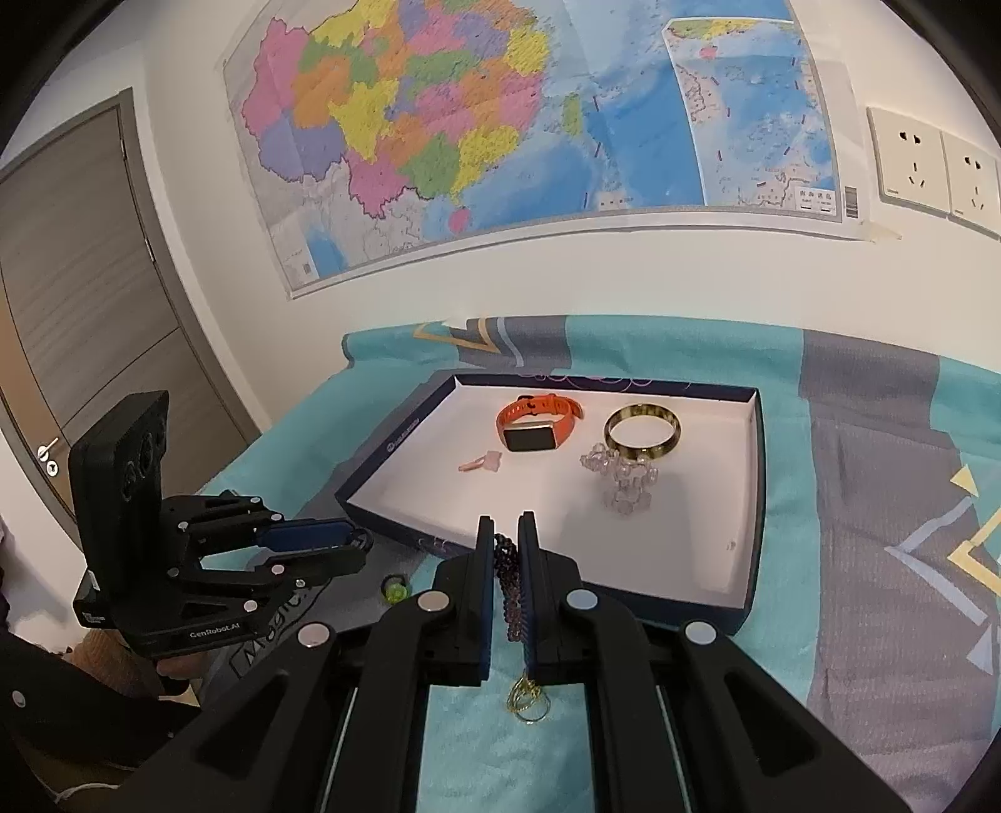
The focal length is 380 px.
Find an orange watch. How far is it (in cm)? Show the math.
Pixel: (533, 436)
Opposite edges: (496, 425), (576, 420)
Apparent span = √((576 - 496)² + (425 - 420)²) = 80 px
Physical span ≈ 6.5 cm
Depth = focal length × physical span / apparent span = 380 × 6.5 / 80 = 30.9 cm
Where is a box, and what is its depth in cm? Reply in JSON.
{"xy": [682, 560], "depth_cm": 19.8}
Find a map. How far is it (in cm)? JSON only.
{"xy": [398, 128], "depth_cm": 34.8}
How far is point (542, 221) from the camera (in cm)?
35.9
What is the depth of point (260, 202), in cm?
55.9
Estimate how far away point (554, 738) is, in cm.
14.0
